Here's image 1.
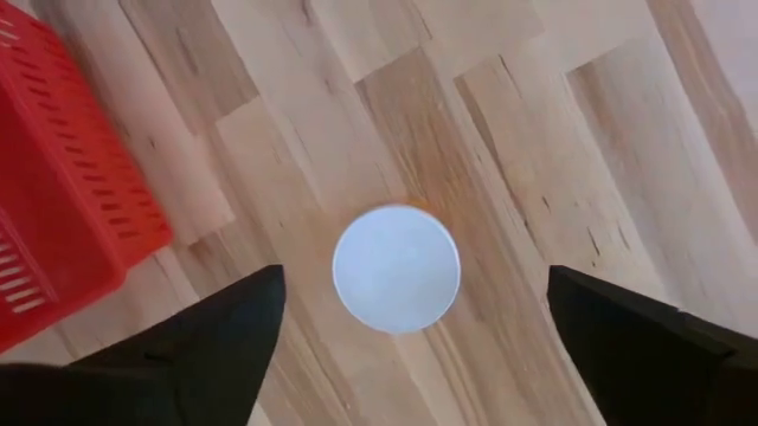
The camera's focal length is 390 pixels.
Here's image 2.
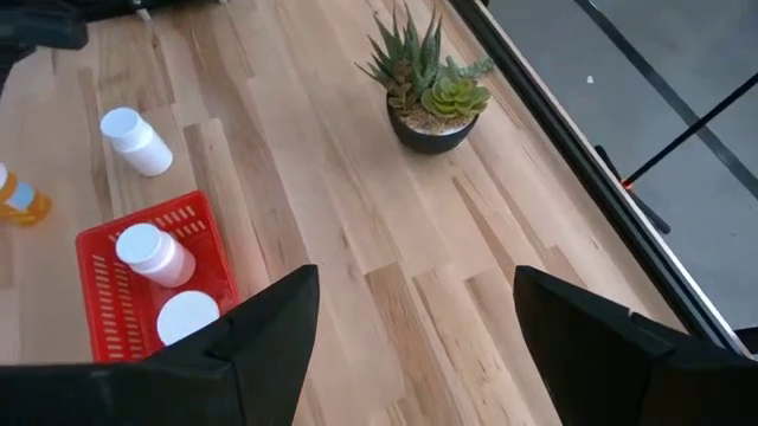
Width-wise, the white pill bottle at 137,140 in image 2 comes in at 4.1 cm.
